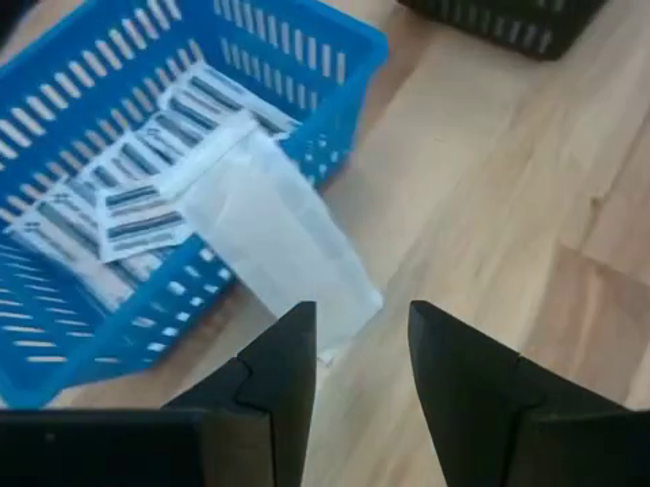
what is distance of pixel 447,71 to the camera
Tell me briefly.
Looking through the camera, pixel 447,71 is about 8.3 inches away.
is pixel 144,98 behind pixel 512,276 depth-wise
Yes
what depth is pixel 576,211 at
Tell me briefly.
In this image, the depth of pixel 576,211 is roughly 6.9 inches.
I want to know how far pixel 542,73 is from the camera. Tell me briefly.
The camera is separated from pixel 542,73 by 8.0 inches.
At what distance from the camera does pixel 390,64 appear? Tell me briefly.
The range from the camera to pixel 390,64 is 8.6 inches.
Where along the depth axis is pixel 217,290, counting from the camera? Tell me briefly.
The range from the camera to pixel 217,290 is 6.6 inches.
